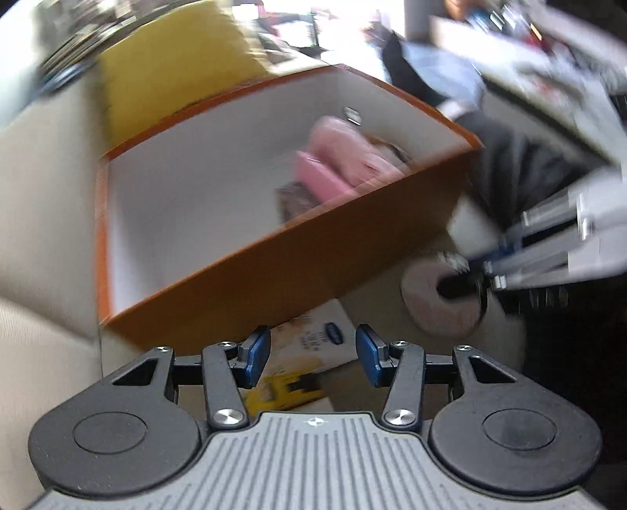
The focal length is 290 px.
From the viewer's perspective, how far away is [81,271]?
328 millimetres

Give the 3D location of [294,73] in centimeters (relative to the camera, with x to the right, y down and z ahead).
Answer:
(-3.0, -21.7, 27.8)

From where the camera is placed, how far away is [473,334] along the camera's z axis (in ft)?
0.735

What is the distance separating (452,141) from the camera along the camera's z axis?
21.9cm

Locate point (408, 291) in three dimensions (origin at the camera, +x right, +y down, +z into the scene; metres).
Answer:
(0.077, 0.023, 0.250)

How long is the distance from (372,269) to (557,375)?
0.639ft

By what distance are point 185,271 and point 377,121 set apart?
0.264 metres

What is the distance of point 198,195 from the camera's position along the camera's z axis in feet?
1.084

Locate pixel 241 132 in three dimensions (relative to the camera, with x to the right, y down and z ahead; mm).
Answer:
(-90, -153, 302)

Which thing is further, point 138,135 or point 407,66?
point 407,66

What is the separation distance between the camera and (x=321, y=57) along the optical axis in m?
2.076

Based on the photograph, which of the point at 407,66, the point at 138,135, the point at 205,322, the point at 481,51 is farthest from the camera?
the point at 481,51

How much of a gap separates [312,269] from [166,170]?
0.214 m

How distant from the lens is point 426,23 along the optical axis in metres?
1.908

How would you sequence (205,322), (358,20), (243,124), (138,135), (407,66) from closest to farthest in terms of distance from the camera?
(205,322), (138,135), (243,124), (407,66), (358,20)

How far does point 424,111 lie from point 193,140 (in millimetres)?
238

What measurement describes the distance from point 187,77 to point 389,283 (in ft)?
2.202

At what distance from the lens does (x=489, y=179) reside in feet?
0.905

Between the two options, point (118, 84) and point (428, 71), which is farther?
point (428, 71)

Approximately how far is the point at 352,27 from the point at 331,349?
349.5 centimetres

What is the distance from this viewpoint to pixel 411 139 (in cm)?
26.6

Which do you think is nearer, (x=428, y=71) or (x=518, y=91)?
(x=518, y=91)

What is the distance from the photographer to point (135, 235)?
0.262 meters
